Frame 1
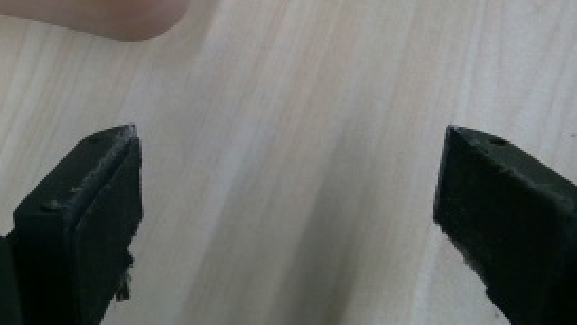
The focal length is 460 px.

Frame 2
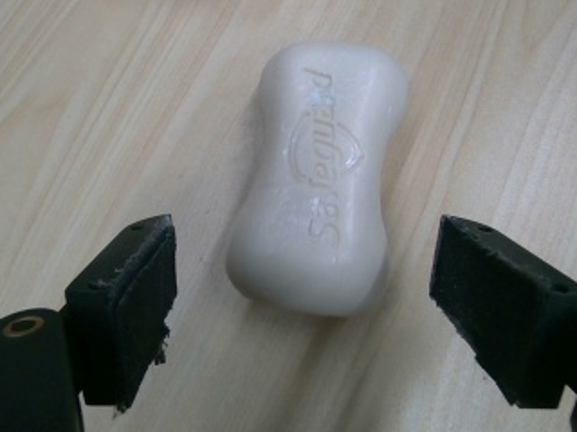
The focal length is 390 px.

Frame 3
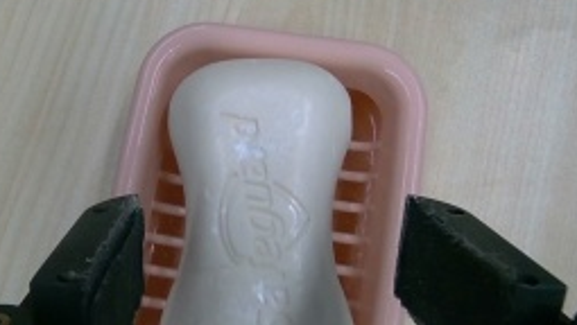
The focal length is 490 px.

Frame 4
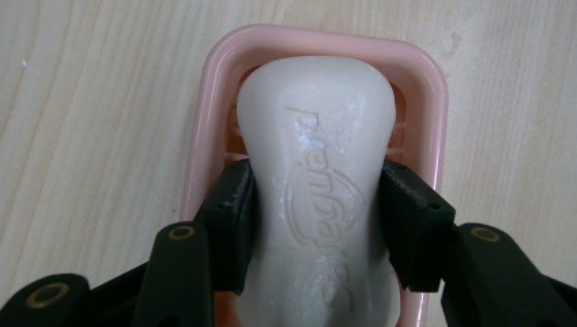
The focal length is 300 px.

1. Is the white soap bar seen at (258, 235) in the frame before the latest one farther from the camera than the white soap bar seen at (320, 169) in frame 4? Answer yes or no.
Yes
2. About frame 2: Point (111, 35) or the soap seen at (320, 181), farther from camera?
Point (111, 35)
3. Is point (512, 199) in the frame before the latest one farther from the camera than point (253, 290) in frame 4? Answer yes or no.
Yes
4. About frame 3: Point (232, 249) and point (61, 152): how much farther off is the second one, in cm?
Approximately 5.1 cm
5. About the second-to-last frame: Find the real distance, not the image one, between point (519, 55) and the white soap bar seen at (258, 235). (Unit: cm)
Approximately 12.2 cm
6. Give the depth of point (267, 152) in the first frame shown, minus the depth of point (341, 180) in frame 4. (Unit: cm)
7.3 cm
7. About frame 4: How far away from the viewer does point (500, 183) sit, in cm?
Approximately 13.0 cm
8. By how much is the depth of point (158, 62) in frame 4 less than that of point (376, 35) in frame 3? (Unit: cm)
5.1 cm
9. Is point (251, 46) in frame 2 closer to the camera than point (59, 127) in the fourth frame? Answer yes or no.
No
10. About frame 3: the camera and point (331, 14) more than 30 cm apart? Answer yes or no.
No
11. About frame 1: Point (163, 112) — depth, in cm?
Approximately 14.7 cm
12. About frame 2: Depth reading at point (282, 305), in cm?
Approximately 11.9 cm
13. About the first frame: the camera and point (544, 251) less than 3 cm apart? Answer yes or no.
No
